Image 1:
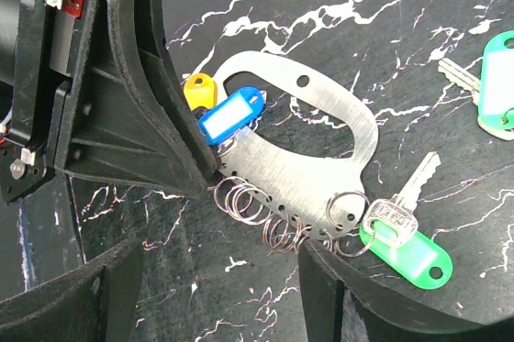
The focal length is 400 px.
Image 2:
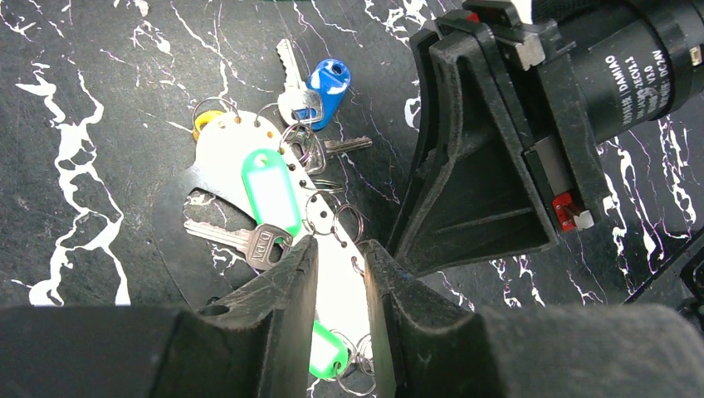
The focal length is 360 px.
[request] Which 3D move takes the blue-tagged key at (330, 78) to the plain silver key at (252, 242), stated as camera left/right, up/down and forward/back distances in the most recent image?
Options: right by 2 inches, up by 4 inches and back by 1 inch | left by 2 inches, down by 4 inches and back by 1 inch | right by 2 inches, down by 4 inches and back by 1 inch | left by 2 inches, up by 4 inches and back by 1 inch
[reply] left by 2 inches, down by 4 inches and back by 1 inch
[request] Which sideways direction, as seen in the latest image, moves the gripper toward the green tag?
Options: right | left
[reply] left
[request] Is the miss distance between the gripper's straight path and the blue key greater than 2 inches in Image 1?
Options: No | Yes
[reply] No
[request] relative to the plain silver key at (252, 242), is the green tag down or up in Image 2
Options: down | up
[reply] up
